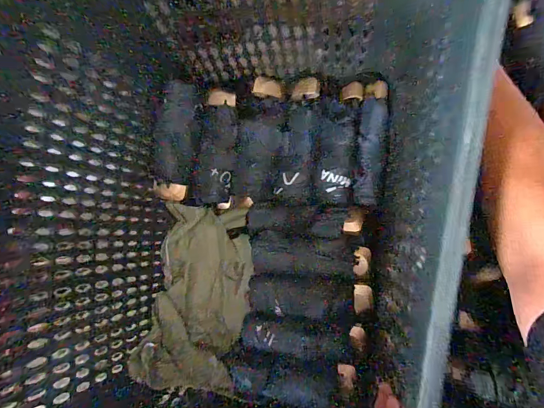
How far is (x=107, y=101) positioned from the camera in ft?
1.41

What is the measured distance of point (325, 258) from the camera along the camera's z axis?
485 millimetres

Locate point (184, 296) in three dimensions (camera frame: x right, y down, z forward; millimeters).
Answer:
(-140, 149, 543)

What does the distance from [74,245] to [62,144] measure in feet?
0.38

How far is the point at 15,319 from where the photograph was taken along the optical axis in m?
0.33

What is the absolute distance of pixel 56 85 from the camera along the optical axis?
365mm

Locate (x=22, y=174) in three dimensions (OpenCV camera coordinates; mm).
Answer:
(-240, -29, 333)

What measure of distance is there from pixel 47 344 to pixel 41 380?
0.03 meters

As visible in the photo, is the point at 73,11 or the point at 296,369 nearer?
the point at 73,11

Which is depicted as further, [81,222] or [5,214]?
[81,222]

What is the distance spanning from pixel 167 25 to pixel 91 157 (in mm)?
200

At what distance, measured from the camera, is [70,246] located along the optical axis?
39.5cm

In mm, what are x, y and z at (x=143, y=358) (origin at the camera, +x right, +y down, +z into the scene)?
(-179, 217, 477)

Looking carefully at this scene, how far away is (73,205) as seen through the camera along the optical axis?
396 mm

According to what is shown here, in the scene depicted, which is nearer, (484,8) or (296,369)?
(484,8)

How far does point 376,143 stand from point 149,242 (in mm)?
361

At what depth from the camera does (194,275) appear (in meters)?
0.56

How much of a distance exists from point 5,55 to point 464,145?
39.0 centimetres

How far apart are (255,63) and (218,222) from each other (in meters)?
0.26

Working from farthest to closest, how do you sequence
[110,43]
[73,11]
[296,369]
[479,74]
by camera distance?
[296,369], [110,43], [73,11], [479,74]

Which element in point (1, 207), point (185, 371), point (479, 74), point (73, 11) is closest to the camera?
point (479, 74)

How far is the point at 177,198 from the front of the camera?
1.735ft

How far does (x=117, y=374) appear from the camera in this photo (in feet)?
1.45
